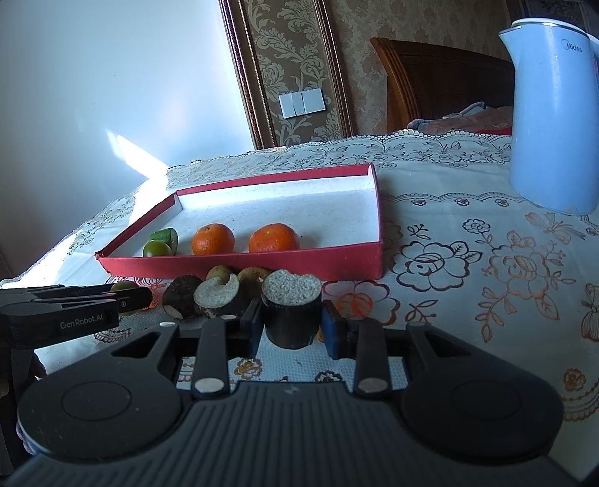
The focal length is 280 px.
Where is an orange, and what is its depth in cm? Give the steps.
Position in the image: (215, 237)
Edge pixels: (191, 240), (234, 237)
Size in the image = √((234 - 191)² + (240 - 237)²) = 43 px
Physical size ≈ 4.3 cm
Depth = focal length · physical size / size in the image = 280 · 4.3 / 43 = 28.0 cm
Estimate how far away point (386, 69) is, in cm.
100.5
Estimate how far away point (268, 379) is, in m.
0.15
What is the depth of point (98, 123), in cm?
74.8
